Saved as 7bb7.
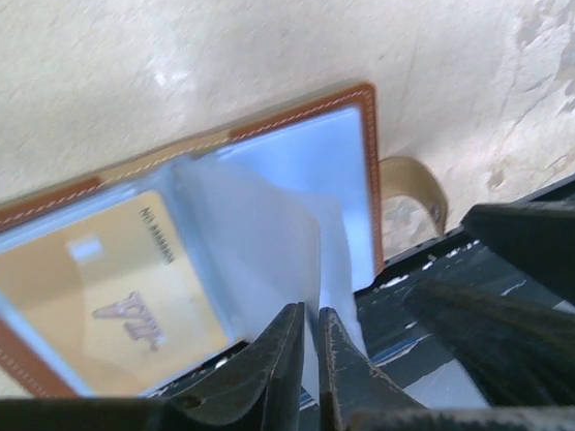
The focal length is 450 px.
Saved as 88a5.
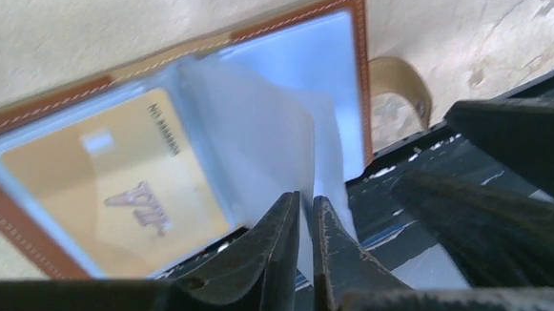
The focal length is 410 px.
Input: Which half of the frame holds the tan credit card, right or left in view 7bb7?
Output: Left.
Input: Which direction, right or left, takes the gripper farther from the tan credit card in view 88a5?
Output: Right.
